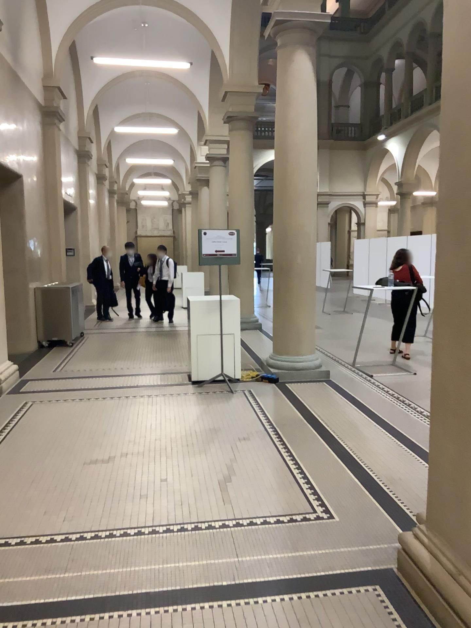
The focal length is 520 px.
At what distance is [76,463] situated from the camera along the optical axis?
3.81m

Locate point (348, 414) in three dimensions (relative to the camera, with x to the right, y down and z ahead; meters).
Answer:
(1.06, 1.00, 4.86)

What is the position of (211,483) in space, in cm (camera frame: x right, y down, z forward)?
(-16, 118, 348)

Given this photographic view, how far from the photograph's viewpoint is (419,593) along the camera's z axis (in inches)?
91.0

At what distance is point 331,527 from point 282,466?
0.87m

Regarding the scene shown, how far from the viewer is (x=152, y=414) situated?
4.95 meters

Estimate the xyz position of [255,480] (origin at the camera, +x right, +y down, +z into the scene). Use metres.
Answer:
(0.14, 1.17, 3.52)

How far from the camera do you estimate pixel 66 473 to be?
12.0 ft

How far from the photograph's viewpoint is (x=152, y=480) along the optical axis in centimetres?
352

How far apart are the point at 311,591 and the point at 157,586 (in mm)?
718

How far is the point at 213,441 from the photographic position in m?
4.26

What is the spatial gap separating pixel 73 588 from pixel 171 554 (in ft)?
1.64

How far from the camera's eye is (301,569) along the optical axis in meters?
2.55

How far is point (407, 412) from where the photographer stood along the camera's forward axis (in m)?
4.87

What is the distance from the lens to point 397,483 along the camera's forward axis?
11.3 ft
